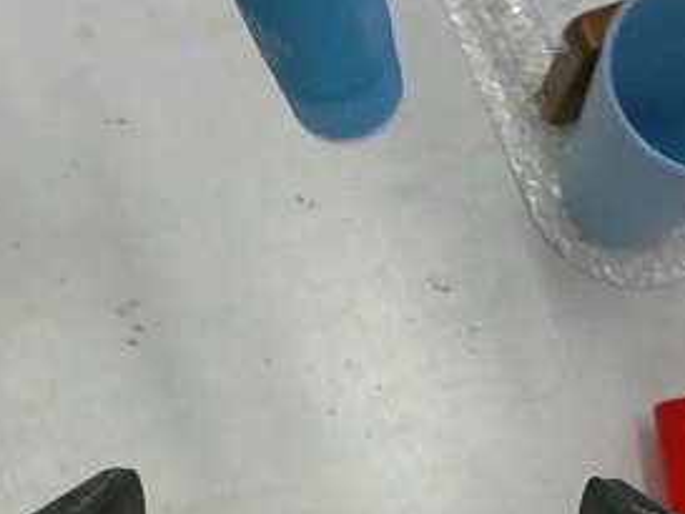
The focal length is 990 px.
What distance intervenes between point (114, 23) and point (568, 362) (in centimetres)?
28.9

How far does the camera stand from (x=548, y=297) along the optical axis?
487mm

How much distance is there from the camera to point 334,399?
1.544ft

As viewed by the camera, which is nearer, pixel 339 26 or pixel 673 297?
pixel 339 26

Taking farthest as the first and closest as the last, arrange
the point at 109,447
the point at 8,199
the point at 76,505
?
the point at 8,199 > the point at 109,447 > the point at 76,505

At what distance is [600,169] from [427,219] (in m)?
0.10

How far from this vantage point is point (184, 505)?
455 millimetres

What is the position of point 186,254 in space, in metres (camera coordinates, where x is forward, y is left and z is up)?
(0.492, 0.076, 0.000)

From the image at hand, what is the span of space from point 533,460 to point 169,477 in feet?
0.57

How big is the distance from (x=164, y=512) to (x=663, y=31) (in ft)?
1.00

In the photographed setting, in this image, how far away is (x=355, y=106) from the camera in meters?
0.24

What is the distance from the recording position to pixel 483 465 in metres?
0.46

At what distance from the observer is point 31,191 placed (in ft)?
1.64

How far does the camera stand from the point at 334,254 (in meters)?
0.49

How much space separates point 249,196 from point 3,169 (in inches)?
4.84

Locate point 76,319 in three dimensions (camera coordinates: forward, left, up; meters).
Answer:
(0.482, 0.128, -0.031)

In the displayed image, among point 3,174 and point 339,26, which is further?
point 3,174

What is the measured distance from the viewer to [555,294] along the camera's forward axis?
488 millimetres

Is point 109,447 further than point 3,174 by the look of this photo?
No

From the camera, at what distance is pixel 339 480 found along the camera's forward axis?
1.506 ft

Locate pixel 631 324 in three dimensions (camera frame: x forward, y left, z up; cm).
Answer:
(48.4, -14.3, -3.4)

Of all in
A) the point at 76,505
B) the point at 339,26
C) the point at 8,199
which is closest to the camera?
the point at 76,505

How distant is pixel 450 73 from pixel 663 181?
0.17 meters
